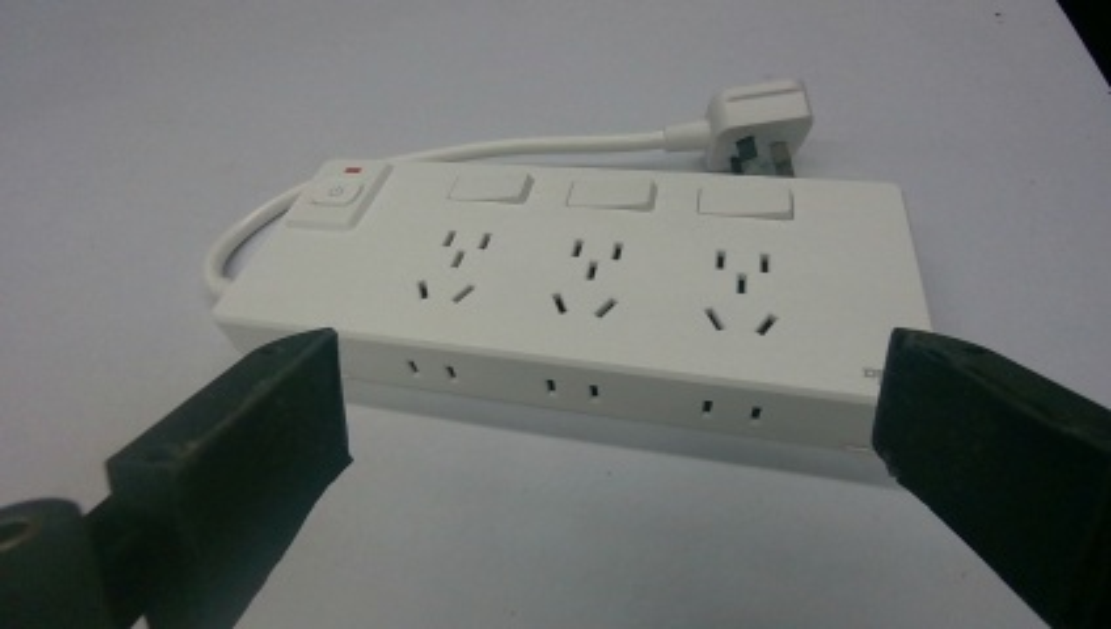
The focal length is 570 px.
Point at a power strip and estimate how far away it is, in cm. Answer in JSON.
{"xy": [687, 300], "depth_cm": 16.2}
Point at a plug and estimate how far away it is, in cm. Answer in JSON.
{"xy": [758, 124], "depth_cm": 20.2}
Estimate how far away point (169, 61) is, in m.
0.38
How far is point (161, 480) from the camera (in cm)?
5.8
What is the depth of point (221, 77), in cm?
35.2
